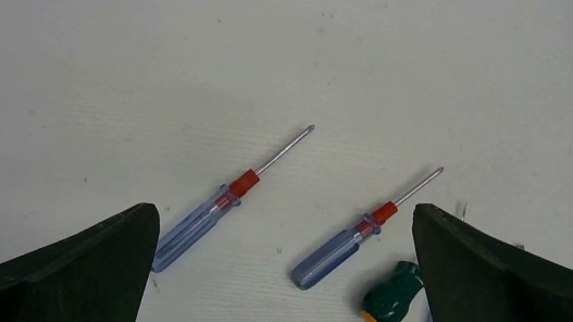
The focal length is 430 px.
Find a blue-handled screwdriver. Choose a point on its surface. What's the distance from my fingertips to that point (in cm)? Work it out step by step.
Where the fingertips would meet: pixel (283, 212), depth ≈ 14.9 cm
Blue-handled screwdriver: pixel (345, 244), depth ≈ 33.4 cm
Ahead = object depth - fingertip depth = 33.4 - 14.9 = 18.5 cm
Right of the fingertips ≈ 4.1 cm
Down from the fingertips ≈ 4.5 cm
Distance = √(ahead² + right² + down²) = √(18.5² + 4.1² + 4.5²) = 19.5 cm
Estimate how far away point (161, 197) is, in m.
0.316
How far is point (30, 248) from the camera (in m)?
0.293
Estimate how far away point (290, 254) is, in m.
0.337
